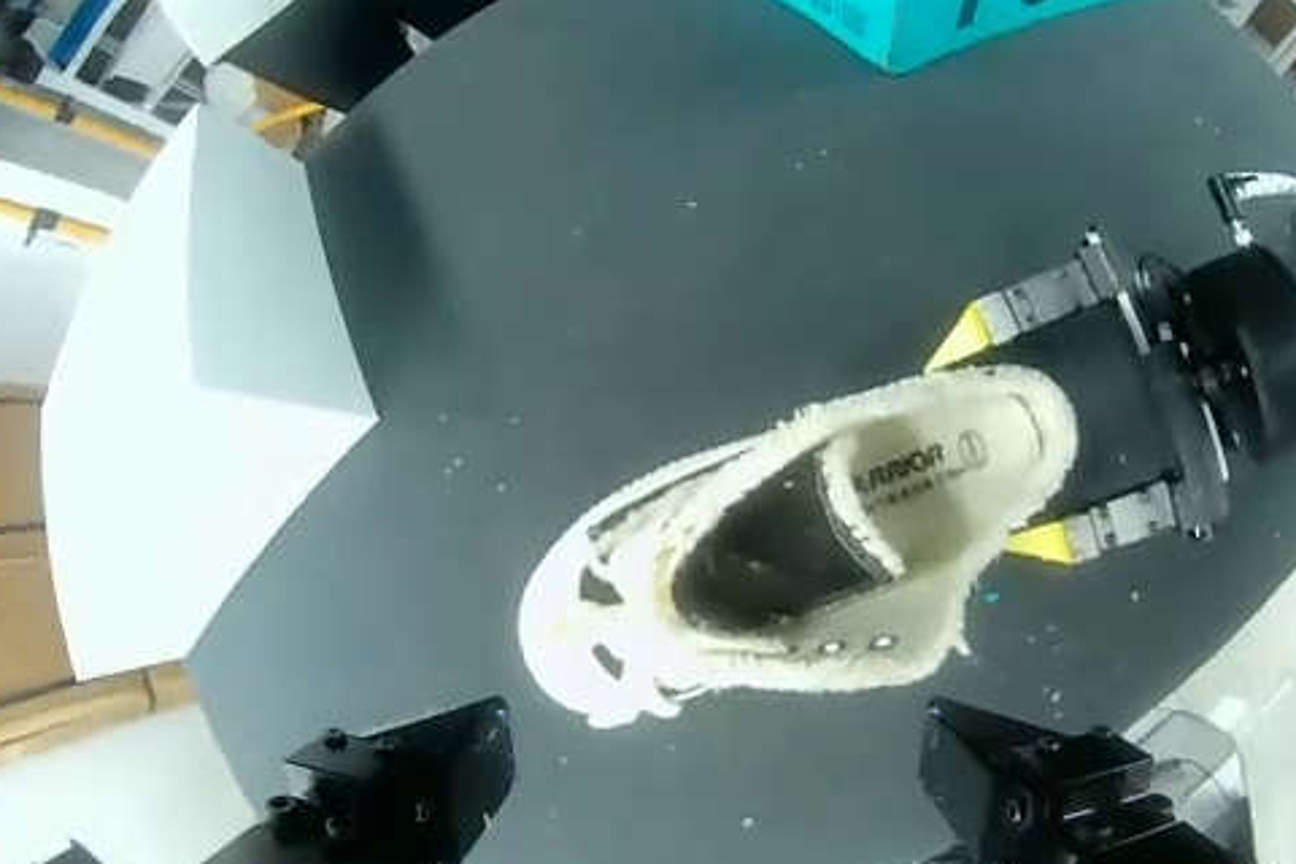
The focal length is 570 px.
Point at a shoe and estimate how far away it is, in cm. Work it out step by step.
Location: (808, 554)
Endpoints: (769, 433), (842, 690)
Size in pixels = √((842 - 769)² + (690 - 433)²) = 267 px
Actual size ≈ 8.2 cm
Distance = focal length · actual size / size in pixels = 570 · 8.2 / 267 = 17.5 cm
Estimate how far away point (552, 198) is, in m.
0.28
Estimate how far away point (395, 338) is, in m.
0.30
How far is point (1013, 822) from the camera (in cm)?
6.9
